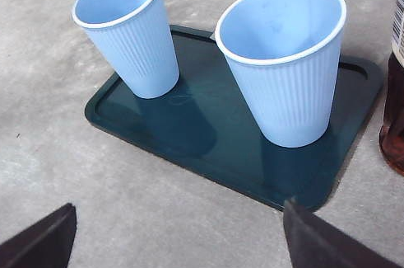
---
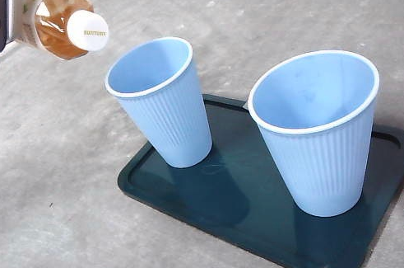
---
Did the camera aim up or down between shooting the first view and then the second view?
up
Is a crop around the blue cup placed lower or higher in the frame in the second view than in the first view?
lower
